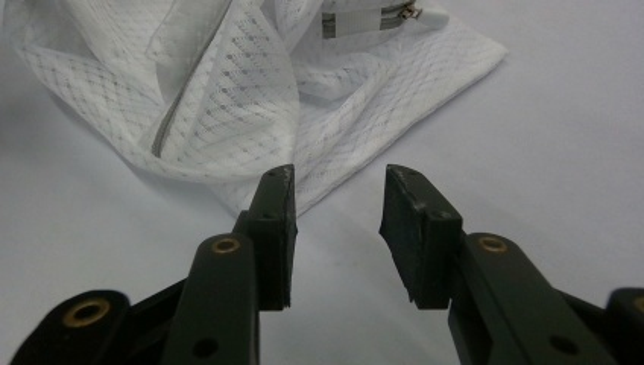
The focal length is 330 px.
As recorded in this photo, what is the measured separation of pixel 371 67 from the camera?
17.1cm

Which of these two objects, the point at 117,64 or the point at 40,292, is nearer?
the point at 40,292

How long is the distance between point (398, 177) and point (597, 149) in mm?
112

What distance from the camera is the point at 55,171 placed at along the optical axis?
0.637ft

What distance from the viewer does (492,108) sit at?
164 millimetres

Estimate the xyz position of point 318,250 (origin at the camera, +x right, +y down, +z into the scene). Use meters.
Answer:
(-0.001, 0.030, 0.146)

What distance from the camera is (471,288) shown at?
0.214 ft

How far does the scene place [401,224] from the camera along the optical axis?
89mm

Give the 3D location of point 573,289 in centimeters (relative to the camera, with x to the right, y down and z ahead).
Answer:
(9.4, 4.0, 12.2)

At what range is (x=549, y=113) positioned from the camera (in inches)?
6.18

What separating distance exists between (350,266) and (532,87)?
5.06 inches

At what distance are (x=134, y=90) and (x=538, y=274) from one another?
0.210 metres

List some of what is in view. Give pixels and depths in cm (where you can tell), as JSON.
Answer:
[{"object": "grey zipper", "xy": [163, 133], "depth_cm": 16.5}, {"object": "mesh bag", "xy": [251, 99]}]

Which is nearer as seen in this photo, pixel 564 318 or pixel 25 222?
pixel 564 318

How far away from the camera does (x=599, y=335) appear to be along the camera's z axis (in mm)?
61

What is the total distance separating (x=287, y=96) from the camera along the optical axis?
0.514 feet

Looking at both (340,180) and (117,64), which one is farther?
(117,64)

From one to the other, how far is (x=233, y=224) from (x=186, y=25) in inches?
3.82
